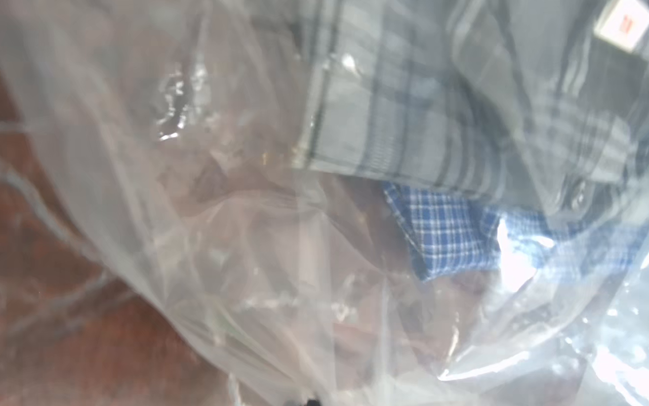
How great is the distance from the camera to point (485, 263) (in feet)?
0.512

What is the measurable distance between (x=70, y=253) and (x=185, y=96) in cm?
5.9

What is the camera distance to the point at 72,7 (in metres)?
0.099

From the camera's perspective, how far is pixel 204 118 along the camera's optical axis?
115mm

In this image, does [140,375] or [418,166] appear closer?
[140,375]

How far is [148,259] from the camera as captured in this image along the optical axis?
108 millimetres

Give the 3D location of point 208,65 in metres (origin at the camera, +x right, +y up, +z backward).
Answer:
(-0.040, 0.044, -0.116)

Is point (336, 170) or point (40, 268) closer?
point (40, 268)

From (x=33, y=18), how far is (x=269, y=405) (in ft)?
0.471

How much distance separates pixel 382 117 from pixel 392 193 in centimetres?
2.8

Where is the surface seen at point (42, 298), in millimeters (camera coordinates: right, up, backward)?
(-86, -27, -94)

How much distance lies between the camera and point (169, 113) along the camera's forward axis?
110mm

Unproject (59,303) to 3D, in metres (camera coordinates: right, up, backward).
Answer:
(-0.082, -0.029, -0.096)

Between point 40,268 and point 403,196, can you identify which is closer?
point 40,268

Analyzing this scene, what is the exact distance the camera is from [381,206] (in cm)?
13.5

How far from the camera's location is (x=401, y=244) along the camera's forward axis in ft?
0.464

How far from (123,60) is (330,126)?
0.233 ft

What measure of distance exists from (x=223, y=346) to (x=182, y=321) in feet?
0.059

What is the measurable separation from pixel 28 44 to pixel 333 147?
0.319ft

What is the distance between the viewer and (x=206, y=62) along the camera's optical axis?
0.115 meters

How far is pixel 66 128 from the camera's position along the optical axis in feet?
0.320
